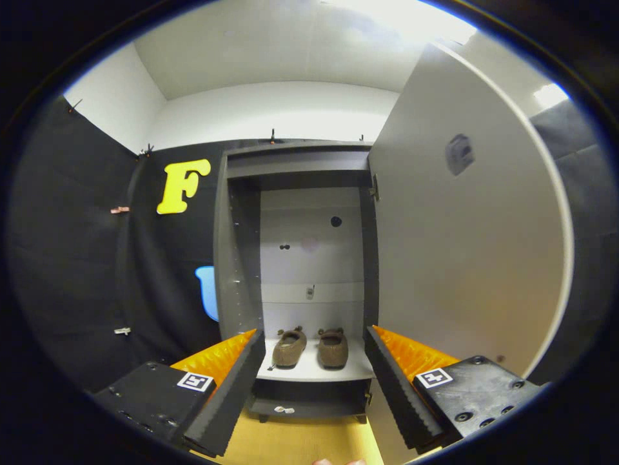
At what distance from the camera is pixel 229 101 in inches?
46.82

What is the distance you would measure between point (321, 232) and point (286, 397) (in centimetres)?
66.1

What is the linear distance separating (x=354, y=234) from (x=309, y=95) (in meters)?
1.30

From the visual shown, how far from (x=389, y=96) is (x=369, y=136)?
666 mm

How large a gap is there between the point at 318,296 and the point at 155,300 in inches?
30.71

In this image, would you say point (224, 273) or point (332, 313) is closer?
point (224, 273)

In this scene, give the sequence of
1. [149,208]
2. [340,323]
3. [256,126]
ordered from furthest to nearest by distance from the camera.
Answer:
[256,126] → [149,208] → [340,323]

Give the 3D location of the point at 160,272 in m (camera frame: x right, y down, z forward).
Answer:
(-0.702, 0.203, 0.797)

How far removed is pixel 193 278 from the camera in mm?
816

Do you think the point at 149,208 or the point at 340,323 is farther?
the point at 149,208

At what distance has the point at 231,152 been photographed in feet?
1.56

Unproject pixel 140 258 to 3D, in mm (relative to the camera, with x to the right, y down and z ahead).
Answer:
(-828, 134, 787)

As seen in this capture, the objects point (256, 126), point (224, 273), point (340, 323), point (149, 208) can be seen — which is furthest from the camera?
point (256, 126)

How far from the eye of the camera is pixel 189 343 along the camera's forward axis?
0.73 meters

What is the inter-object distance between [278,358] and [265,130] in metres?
1.28

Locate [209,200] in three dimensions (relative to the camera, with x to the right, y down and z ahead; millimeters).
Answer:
(-457, -171, 888)

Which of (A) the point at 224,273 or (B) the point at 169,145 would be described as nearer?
(A) the point at 224,273

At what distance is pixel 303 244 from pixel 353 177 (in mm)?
301

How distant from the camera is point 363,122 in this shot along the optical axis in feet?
3.92

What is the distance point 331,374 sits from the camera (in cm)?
40.0

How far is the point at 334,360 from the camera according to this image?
1.456 ft

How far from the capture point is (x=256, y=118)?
1.15 m

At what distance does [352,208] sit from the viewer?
2.350 feet
